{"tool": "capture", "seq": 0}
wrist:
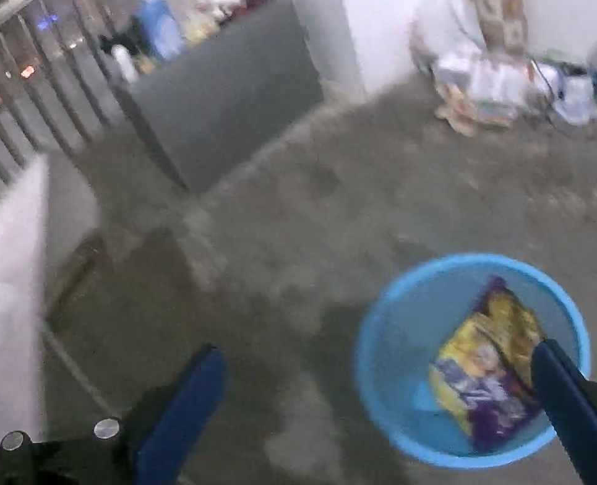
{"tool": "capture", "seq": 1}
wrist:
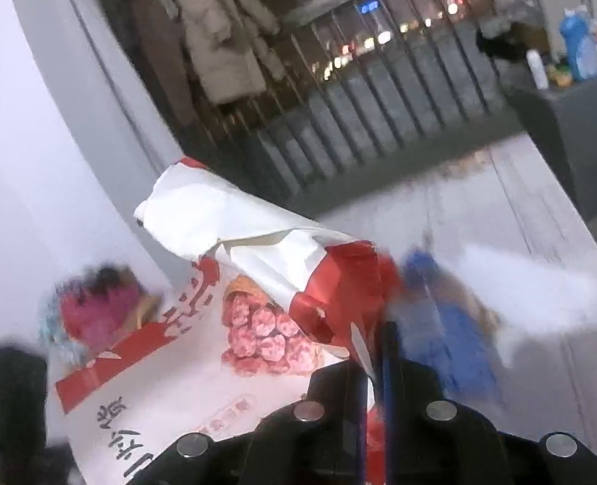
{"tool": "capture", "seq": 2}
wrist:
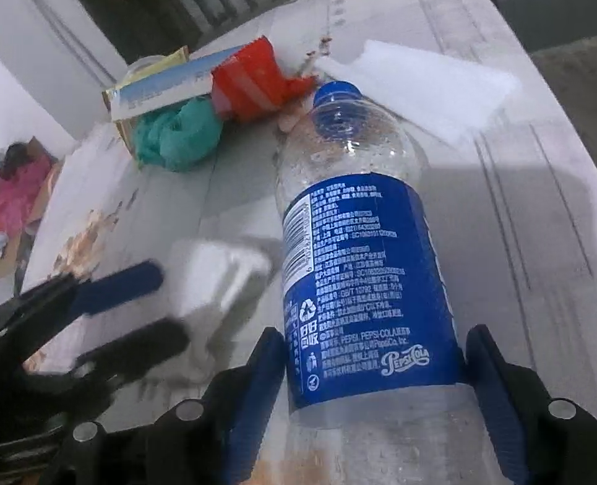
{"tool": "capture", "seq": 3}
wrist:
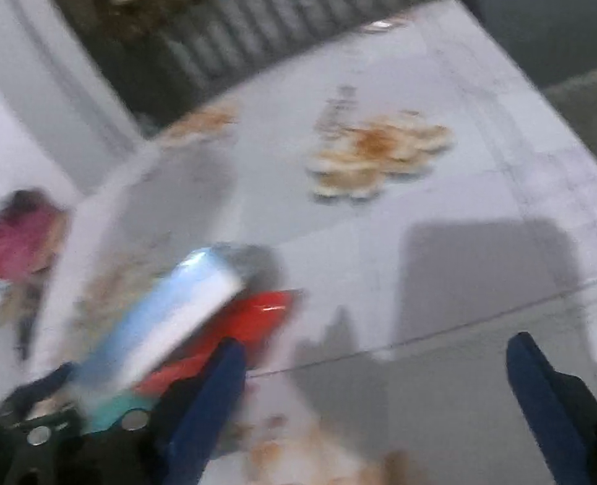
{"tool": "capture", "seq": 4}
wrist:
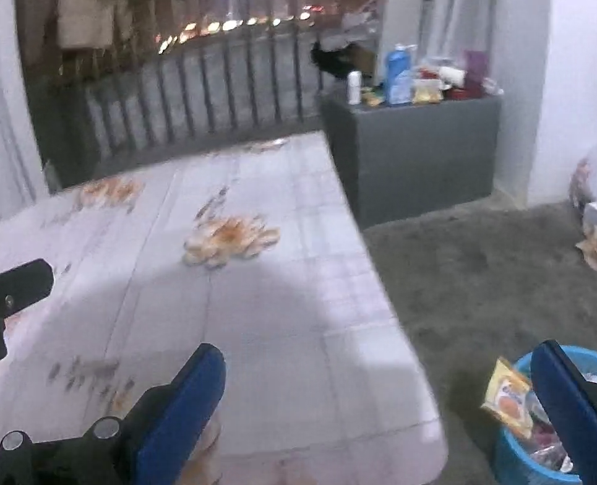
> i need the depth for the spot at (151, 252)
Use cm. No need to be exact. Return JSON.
{"value_cm": 39}
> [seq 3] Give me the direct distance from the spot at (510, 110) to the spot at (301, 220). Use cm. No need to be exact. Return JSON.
{"value_cm": 18}
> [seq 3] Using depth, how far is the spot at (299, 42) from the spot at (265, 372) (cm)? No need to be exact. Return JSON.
{"value_cm": 236}
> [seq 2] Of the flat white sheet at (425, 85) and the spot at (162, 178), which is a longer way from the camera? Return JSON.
{"value": "spot at (162, 178)"}
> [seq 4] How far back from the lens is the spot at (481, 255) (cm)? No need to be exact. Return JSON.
{"value_cm": 103}
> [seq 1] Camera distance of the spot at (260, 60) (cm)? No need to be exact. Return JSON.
{"value_cm": 198}
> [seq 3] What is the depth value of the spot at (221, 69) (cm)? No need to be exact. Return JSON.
{"value_cm": 236}
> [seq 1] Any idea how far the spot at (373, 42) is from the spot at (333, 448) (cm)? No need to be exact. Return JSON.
{"value_cm": 243}
